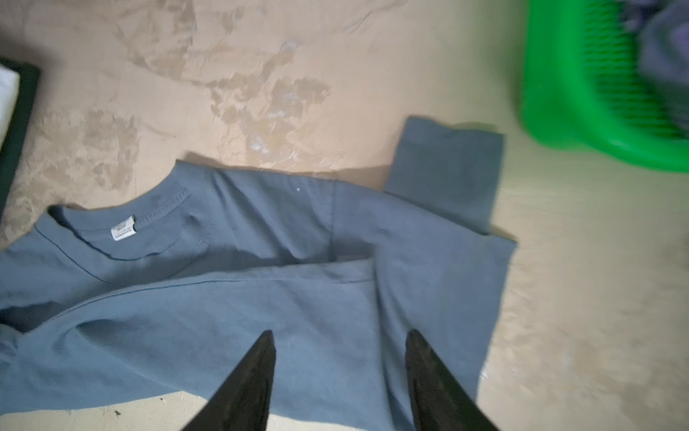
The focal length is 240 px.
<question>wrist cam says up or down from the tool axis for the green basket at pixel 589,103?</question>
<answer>Up in the wrist-cam view.</answer>
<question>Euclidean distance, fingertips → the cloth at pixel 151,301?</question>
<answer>Something like 226 mm.</answer>
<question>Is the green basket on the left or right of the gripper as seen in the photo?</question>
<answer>I'd say right.</answer>
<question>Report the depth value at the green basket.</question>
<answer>I'd estimate 128 mm.</answer>
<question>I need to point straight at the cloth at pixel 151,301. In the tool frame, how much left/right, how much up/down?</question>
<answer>Move 177 mm to the left and 86 mm down.</answer>
